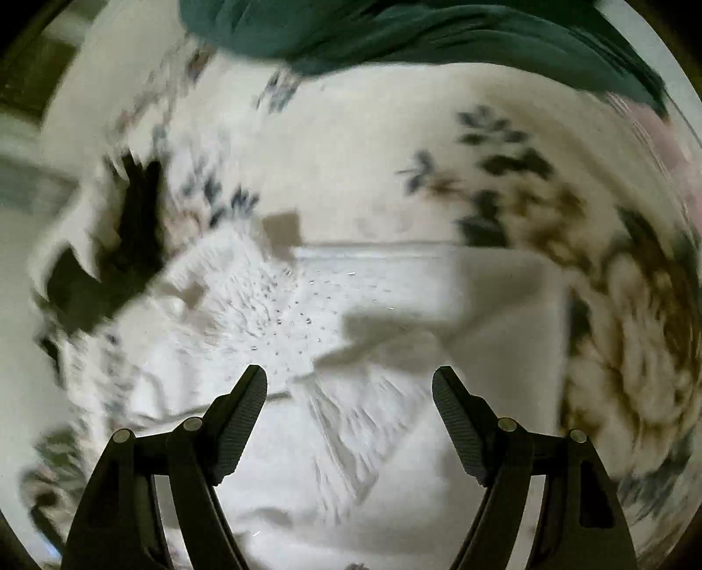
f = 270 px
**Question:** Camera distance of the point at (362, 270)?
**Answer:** 18.8 centimetres.

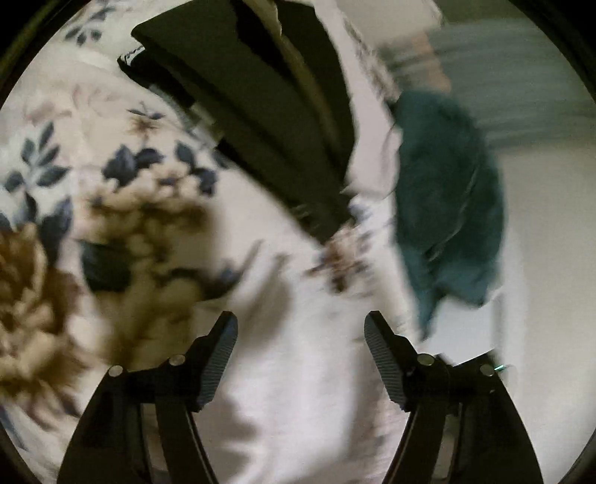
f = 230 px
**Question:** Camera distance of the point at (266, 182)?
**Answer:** 24.4 centimetres.

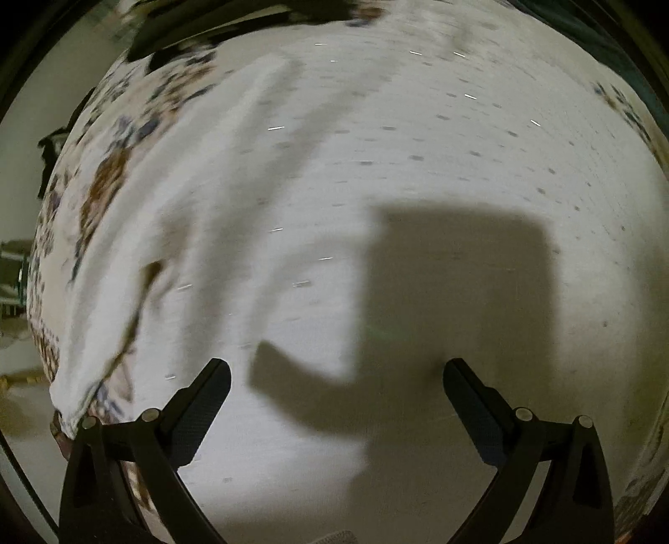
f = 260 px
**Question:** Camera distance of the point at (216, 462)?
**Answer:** 13.8 centimetres.

